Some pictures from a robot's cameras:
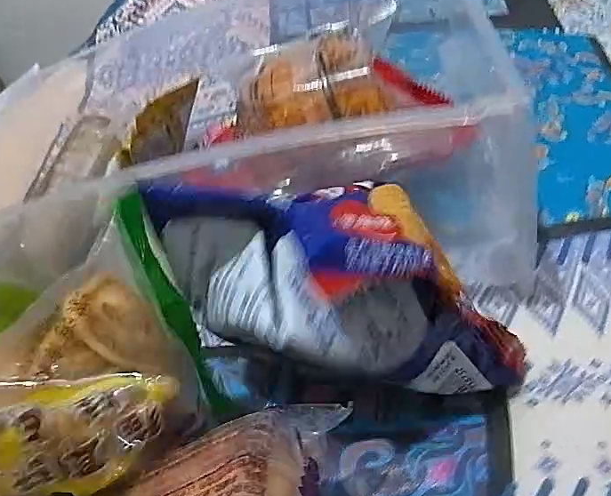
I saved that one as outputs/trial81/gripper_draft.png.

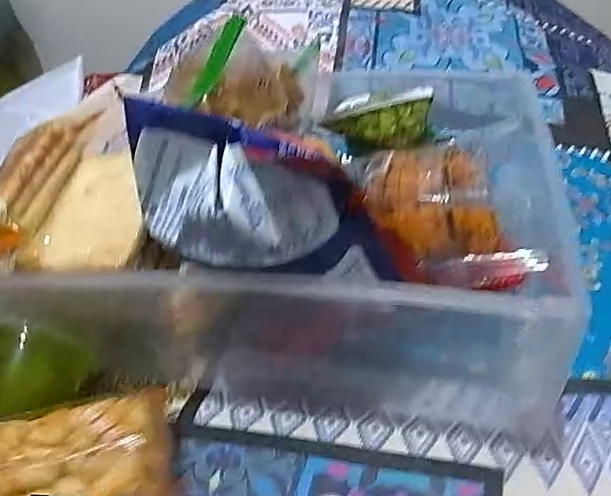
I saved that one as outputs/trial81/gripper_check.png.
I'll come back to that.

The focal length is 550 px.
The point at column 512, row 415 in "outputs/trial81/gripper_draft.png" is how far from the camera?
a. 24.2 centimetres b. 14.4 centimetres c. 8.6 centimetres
b

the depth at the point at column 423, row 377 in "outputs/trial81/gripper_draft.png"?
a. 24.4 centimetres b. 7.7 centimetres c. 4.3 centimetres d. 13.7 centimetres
d

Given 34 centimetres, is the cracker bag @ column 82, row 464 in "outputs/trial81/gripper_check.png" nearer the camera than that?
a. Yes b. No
a

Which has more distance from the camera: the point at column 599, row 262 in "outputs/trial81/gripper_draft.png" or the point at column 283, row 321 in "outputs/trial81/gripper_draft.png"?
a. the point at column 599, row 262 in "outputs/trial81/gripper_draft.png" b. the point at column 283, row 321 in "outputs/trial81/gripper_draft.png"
a

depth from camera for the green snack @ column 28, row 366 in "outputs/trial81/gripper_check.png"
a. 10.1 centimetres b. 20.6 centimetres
b

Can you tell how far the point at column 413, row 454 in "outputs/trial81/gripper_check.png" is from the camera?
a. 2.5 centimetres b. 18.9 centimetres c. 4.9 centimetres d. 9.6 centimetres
b

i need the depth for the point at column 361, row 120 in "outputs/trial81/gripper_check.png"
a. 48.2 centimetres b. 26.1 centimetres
b

